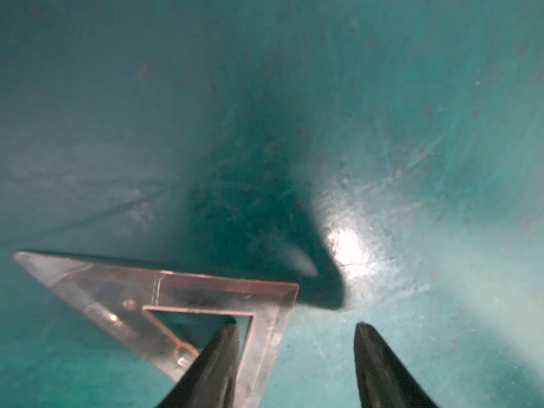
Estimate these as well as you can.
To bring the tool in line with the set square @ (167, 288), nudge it left.
